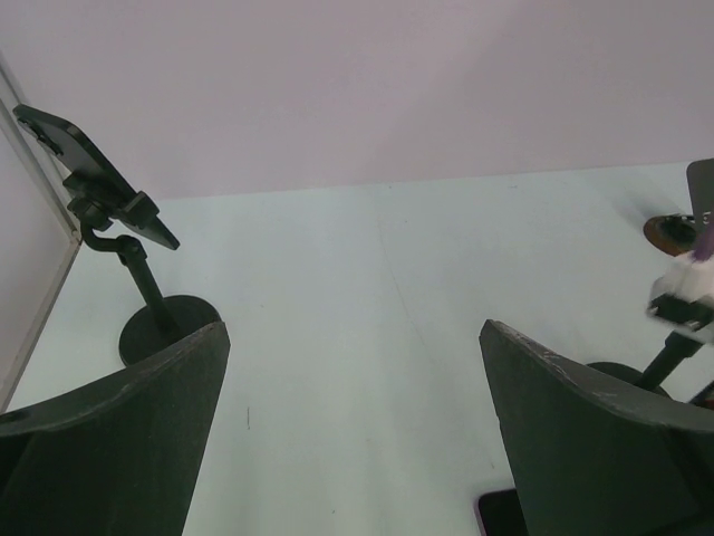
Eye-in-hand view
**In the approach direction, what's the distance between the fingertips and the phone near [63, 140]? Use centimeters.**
About 18.0 cm.

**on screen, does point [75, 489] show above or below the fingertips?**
Below.

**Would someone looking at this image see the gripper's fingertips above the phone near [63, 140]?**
No.

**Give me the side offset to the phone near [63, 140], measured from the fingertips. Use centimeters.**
Left 20.4 cm.

